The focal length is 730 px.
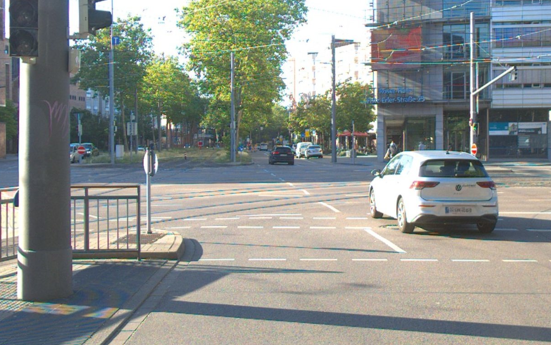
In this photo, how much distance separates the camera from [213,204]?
2013cm

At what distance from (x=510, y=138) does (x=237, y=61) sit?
2730 centimetres

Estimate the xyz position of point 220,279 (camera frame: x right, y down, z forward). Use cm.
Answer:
(-64, 118, 860)

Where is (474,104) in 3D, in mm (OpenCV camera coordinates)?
(16919, -5532, 61458)

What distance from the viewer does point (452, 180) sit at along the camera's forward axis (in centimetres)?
1248

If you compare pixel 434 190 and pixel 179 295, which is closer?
pixel 179 295

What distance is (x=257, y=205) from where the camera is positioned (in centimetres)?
1945

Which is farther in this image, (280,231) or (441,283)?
(280,231)

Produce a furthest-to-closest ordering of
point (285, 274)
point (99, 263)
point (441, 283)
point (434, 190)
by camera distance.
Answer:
1. point (434, 190)
2. point (99, 263)
3. point (285, 274)
4. point (441, 283)

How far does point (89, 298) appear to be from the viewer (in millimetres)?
7489

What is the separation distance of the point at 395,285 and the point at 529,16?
55743 mm

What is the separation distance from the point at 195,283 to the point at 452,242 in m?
5.13

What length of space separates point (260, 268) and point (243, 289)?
138 cm

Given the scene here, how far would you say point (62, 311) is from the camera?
703 cm

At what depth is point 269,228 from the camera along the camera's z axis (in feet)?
45.4

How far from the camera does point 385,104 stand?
64.1 metres

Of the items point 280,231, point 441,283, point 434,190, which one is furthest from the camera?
point 280,231

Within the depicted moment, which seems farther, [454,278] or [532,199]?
[532,199]

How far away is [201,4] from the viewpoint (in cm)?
6630

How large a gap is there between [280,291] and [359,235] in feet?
16.4

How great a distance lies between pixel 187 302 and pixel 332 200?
13876 mm

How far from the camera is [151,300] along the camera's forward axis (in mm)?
7524

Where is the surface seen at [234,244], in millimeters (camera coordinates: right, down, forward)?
(-653, 1098, 11904)
